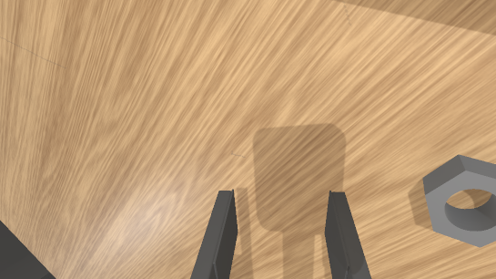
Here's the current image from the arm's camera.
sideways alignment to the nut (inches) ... 2.8 to the right
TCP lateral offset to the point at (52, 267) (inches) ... 9.8 to the left
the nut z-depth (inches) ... 3.8
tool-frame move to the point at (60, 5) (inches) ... 4.7 to the left, 2.9 up, 3.1 forward
